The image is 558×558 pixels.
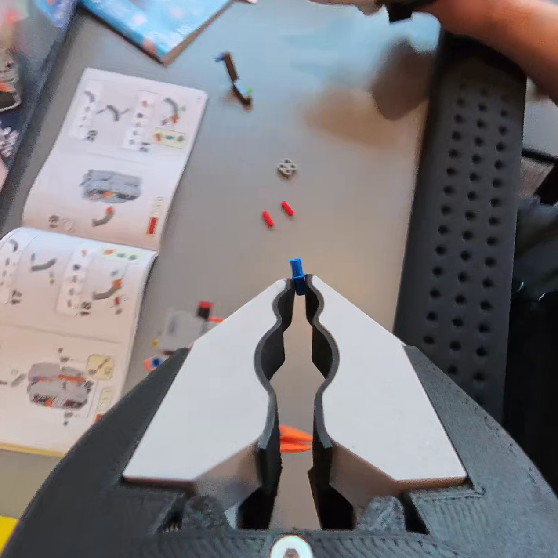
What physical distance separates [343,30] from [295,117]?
0.435 feet

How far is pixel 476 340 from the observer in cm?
29.2

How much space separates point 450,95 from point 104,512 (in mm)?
446

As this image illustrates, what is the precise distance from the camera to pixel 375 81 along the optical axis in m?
0.409

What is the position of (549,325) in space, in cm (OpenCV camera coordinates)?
(25.7, 4.6, 31.4)

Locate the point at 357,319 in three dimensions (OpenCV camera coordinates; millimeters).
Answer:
(24, 13, 105)

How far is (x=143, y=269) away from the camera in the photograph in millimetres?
315

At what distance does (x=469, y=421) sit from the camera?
69mm

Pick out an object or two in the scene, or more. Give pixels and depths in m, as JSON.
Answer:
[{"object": "grey table", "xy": [337, 146], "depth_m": 0.381}, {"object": "small grey connector plate", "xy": [286, 168], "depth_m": 0.367}, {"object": "open instruction booklet", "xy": [88, 255], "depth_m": 0.320}, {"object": "bent grey beam", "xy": [238, 81], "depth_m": 0.395}]

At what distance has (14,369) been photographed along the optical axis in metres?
0.301

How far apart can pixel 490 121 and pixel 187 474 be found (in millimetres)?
432

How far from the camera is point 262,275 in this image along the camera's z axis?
0.334 meters

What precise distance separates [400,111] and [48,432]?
1.489 feet

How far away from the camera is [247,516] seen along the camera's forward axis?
0.871 ft

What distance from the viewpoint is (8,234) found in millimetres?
328
